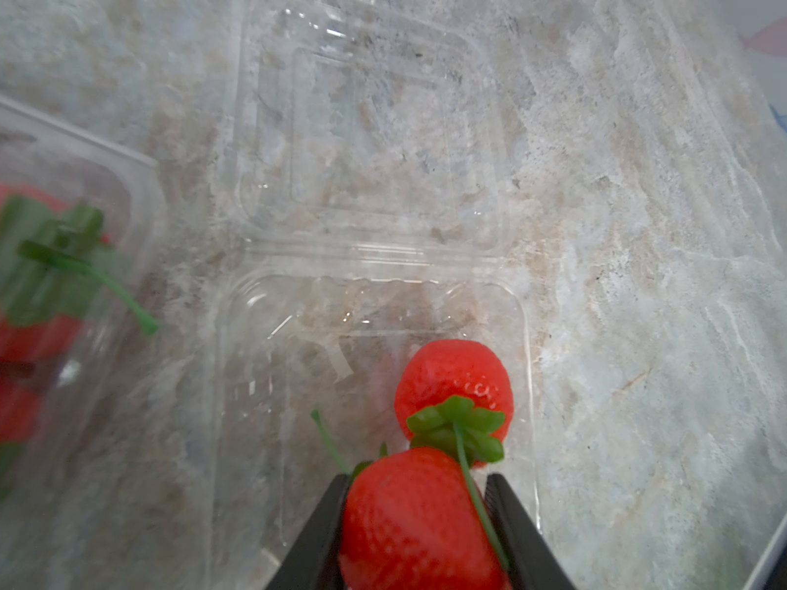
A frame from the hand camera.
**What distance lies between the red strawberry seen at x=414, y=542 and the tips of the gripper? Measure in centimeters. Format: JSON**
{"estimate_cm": 2.7}

